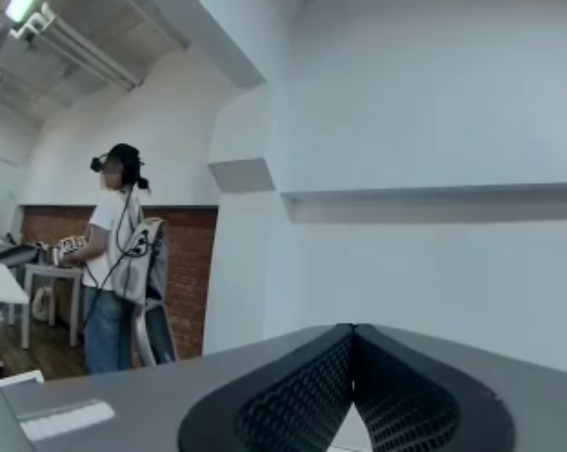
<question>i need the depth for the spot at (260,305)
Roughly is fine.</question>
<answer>1.42 meters</answer>
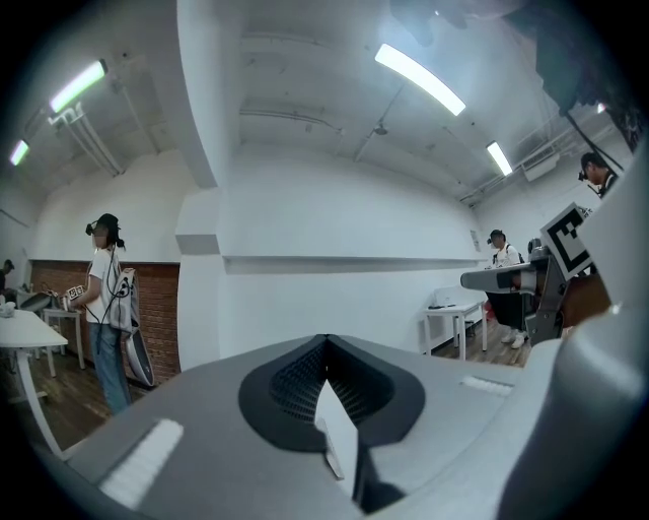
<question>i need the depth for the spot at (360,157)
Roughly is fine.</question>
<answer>2.13 meters</answer>
